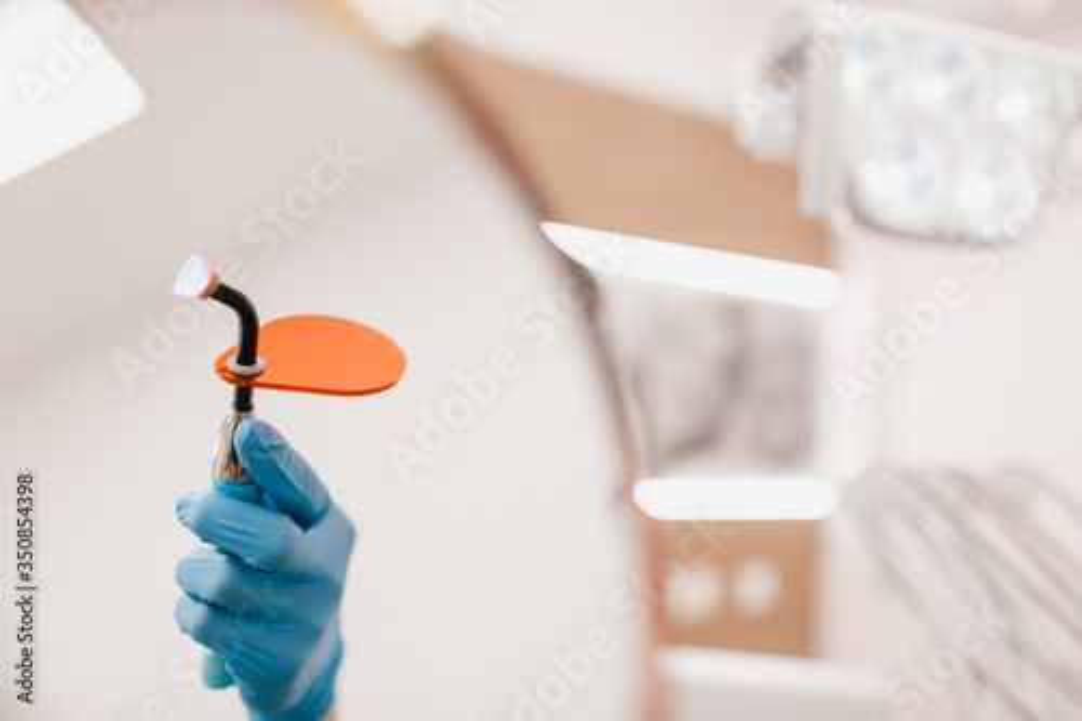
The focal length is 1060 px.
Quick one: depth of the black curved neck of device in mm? 503 mm
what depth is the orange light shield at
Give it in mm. 538 mm
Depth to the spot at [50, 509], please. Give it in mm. 595 mm
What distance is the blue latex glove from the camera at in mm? 583 mm
